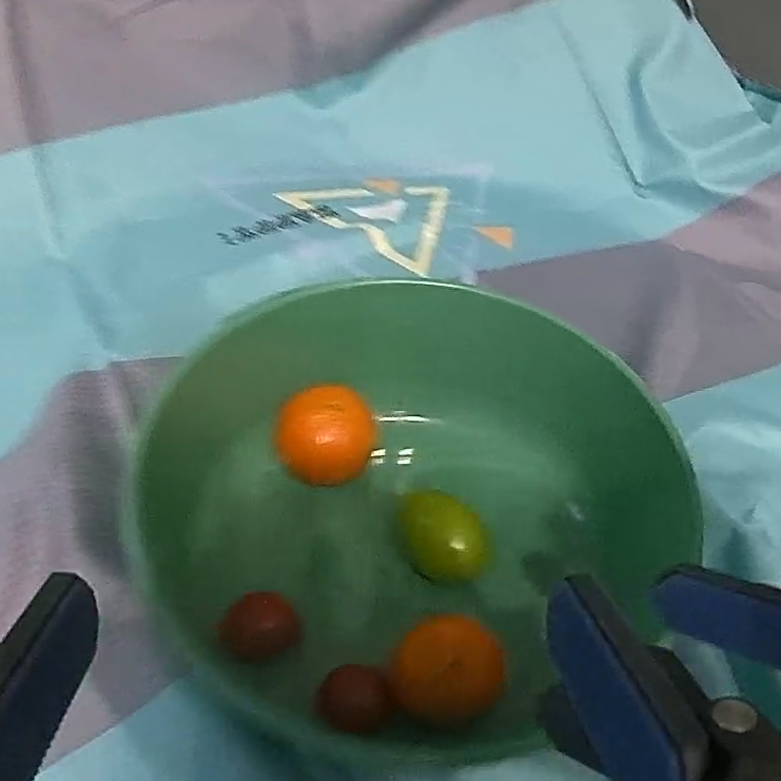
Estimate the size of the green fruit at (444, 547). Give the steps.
Real span ≈ 3.8 cm
Opposite edges: (444, 492), (444, 583)
Apparent span = 583 - 492 = 91 px
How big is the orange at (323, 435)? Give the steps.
Real span ≈ 4.6 cm
Opposite edges: (278, 459), (371, 412)
Apparent span = √((371 - 278)² + (459 - 412)²) = 104 px
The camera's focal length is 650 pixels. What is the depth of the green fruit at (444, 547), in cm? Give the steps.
Depth = focal length · real span / apparent span = 650 · 3.8 / 91 = 27.1 cm
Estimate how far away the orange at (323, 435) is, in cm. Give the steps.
Depth = focal length · real span / apparent span = 650 · 4.6 / 104 = 28.7 cm
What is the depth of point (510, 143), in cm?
51.6
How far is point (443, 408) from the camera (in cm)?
30.9
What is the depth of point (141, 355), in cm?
34.0
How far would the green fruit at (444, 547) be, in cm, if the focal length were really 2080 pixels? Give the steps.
Depth = focal length · real span / apparent span = 2080 · 3.8 / 91 = 86.9 cm
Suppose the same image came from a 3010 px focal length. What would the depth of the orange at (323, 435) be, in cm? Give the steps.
Depth = focal length · real span / apparent span = 3010 · 4.6 / 104 = 133.1 cm
